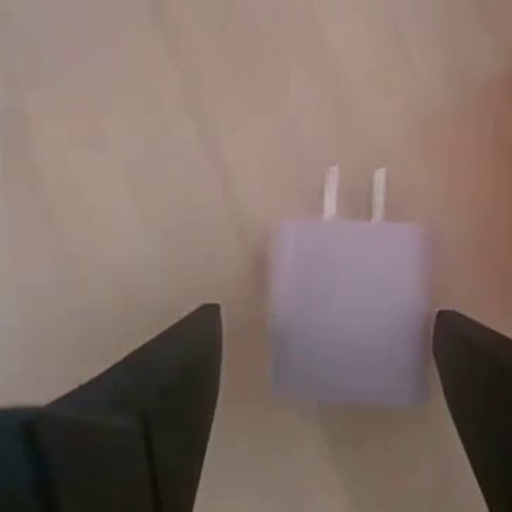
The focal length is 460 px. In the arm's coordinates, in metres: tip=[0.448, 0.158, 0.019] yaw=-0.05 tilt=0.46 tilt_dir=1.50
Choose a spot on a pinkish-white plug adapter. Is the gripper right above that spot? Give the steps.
Pinkish-white plug adapter: pixel (352, 305)
Going straight down, the gripper lands at: (336, 333)
Gap right in the picture ≈ 0.004 m
Gap up in the picture ≈ 0.006 m
Picture right, in the arm's axes = (cos(yaw), sin(yaw)) = (cos(-0.05), sin(-0.05)) = (0.999, -0.050)
Picture up, in the arm's axes = (-sin(yaw), cos(yaw)) = (0.050, 0.999)
Move = gap right × picture right + gap up × picture up = 0.004 × (0.999, -0.050) + 0.006 × (0.050, 0.999) = (0.004, 0.006) m
Goal = tip + move = (0.448, 0.158) + (0.004, 0.006) = (0.452, 0.164) m
Length of the move = √(0.004² + 0.006²) = 0.007 m
Lined up (within 0.02 m)? 0.007 < 0.02, so yes
